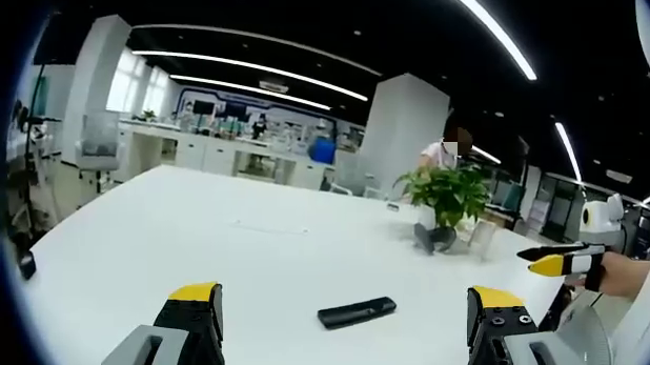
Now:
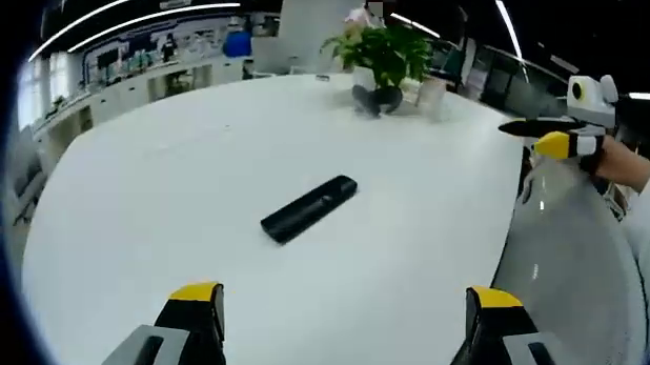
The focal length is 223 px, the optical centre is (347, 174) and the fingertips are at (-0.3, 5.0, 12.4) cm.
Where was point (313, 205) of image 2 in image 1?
[360, 312]
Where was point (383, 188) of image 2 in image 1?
[418, 314]
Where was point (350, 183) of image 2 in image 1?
[391, 304]
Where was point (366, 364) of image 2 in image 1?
out of view
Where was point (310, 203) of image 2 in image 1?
[358, 310]
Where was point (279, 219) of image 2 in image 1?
[333, 313]
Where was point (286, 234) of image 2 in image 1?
[334, 324]
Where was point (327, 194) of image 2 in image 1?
[372, 307]
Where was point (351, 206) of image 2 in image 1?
[388, 321]
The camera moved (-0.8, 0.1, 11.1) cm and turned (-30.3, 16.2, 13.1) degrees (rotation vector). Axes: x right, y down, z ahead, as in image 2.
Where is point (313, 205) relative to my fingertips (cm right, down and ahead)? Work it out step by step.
In image 1: (360, 312)
Lens distortion: too large to triangulate
Estimated depth: about 29.3 cm
Right of the camera = (x - centre x) * depth / focal length = (313 - 347) * 29.3 / 223 = -4.5 cm
Down from the camera = (y - centre y) * depth / focal length = (205 - 174) * 29.3 / 223 = 4.1 cm
Offset = (right, down, depth) - fingertips = (-4.5, 4.1, 29.3) - (-0.3, 5.0, 12.4) = (-4.2, -0.9, 16.9) cm
Between the fingers? no
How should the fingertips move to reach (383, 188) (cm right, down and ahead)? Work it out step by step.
In image 1: (418, 314)
Lens distortion: too large to triangulate
Estimated depth: about 36.8 cm
Right of the camera = (x - centre x) * depth / focal length = (383 - 347) * 36.8 / 223 = 5.9 cm
Down from the camera = (y - centre y) * depth / focal length = (188 - 174) * 36.8 / 223 = 2.3 cm
Offset = (right, down, depth) - fingertips = (5.9, 2.3, 36.8) - (-0.3, 5.0, 12.4) = (6.2, -2.7, 24.4) cm
Between the fingers? no
